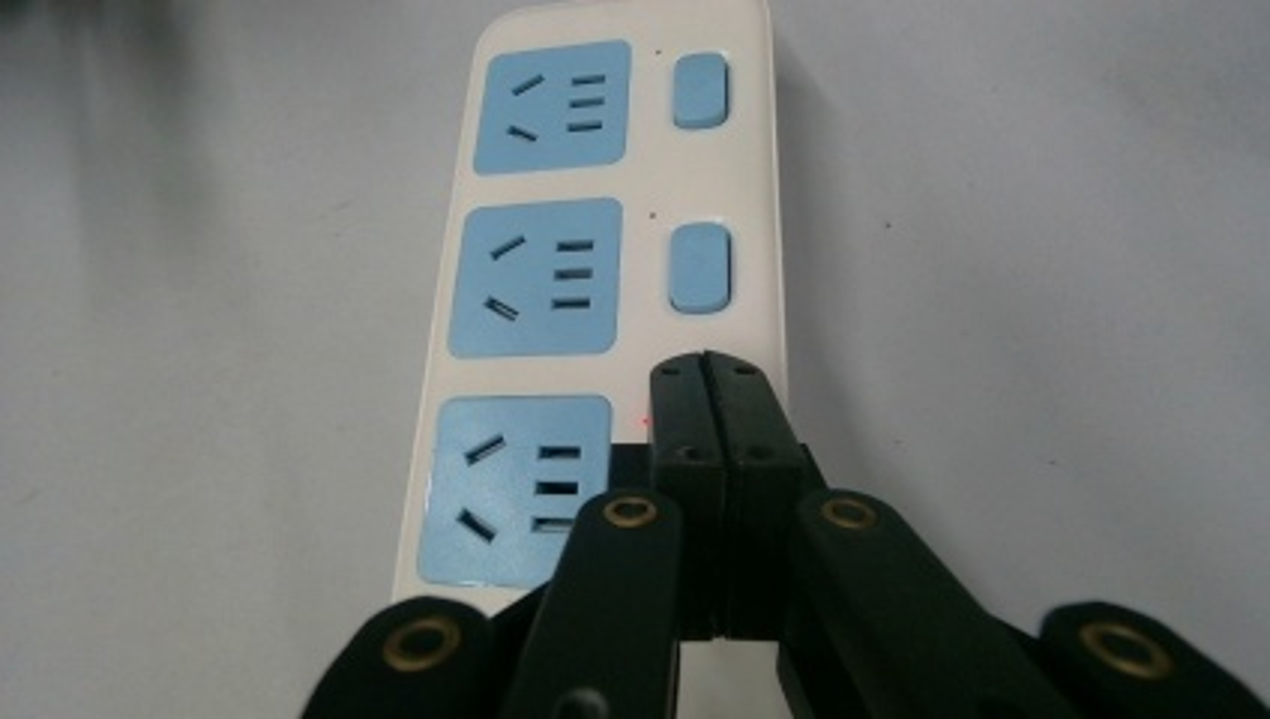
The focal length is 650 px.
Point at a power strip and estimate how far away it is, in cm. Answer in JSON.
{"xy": [609, 274], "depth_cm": 12.6}
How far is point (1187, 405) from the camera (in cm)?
12.6
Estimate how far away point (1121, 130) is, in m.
0.148
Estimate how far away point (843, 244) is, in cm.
15.1
